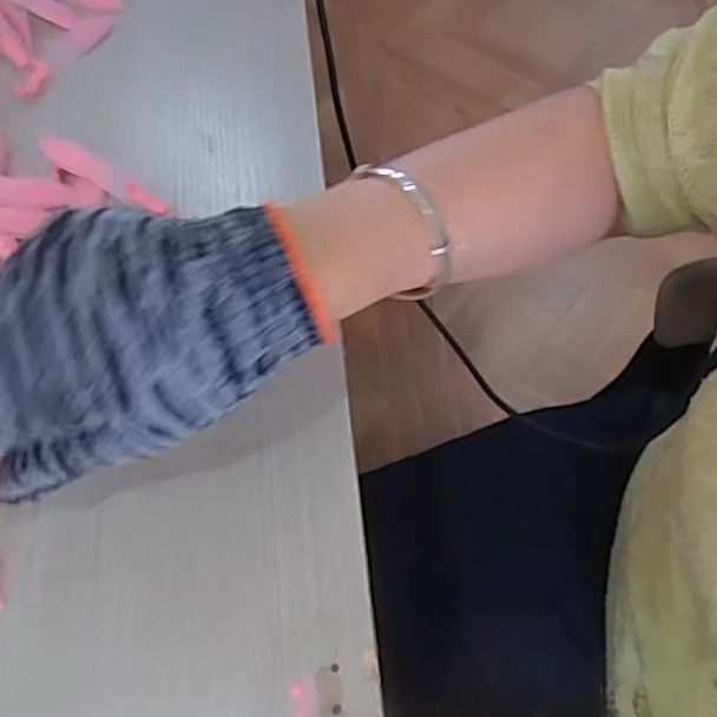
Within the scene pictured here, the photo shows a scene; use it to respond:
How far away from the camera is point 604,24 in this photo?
63.71 inches

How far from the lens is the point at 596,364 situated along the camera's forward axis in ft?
3.604

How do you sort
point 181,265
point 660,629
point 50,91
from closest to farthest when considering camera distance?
point 181,265, point 660,629, point 50,91

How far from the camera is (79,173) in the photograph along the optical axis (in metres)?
0.383

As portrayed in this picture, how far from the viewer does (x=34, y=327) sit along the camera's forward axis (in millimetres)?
233

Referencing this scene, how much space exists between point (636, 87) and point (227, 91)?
0.357 meters

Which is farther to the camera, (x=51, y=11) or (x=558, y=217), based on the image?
(x=51, y=11)

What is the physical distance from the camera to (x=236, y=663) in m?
0.290

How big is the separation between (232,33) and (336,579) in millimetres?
388

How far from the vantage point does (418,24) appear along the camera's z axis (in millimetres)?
1374

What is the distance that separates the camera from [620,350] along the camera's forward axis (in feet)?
3.571

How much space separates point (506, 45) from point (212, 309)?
1403mm

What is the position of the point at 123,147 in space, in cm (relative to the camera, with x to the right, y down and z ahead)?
(-18.4, -17.1, 60.3)

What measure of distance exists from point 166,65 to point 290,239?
0.343 m

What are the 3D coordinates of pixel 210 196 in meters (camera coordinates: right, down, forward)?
(-0.126, -0.145, 0.656)

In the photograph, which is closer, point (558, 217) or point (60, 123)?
point (558, 217)

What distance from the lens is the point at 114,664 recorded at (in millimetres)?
296

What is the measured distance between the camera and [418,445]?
1.095m

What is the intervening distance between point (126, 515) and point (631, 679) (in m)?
0.244

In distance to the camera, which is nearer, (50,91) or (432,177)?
(432,177)

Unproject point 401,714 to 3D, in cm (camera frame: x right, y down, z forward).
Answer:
(3.2, 22.9, 50.3)

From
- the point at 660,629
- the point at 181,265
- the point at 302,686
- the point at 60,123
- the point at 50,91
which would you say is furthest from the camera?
the point at 60,123

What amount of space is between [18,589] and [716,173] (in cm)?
31.4
